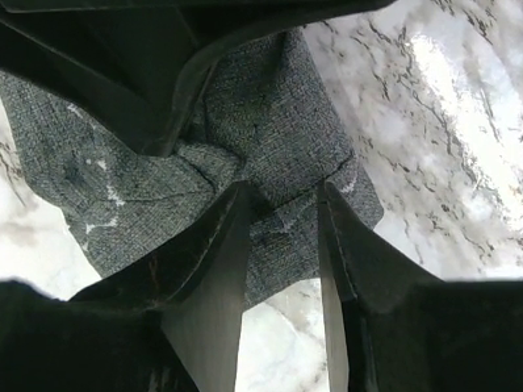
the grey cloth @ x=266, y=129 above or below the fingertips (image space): above
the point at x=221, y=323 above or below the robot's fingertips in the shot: below
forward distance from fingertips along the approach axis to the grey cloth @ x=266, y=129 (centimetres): 1.4
